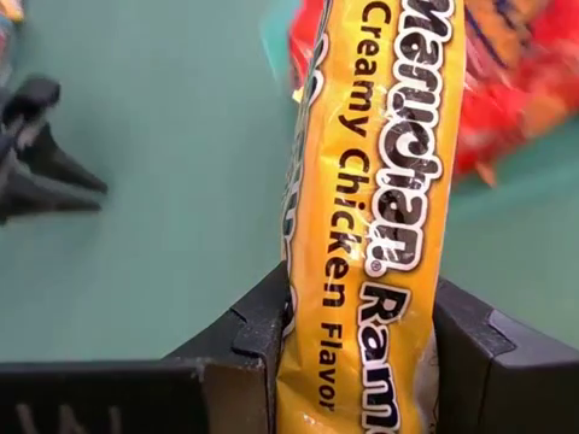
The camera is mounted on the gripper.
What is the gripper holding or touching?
A Maruchan ramen packet
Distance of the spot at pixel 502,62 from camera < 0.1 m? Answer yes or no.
no
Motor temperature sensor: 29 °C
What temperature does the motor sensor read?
The motor temperature sensor reads 29 °C.
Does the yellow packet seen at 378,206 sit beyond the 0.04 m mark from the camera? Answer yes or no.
yes
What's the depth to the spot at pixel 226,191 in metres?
approx. 0.356 m
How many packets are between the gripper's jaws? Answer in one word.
One
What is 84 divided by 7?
12
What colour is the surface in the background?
Dull green
